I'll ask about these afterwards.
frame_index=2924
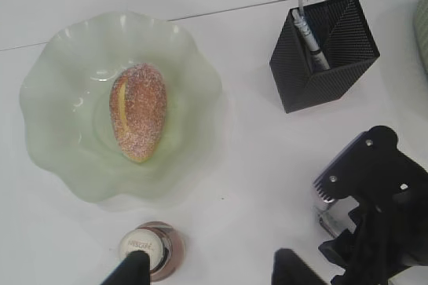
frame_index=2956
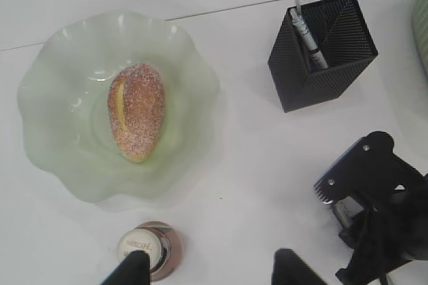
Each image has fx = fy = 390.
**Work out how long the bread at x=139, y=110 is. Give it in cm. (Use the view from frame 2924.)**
10.9 cm

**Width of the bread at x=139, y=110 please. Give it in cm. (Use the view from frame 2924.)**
6.0 cm

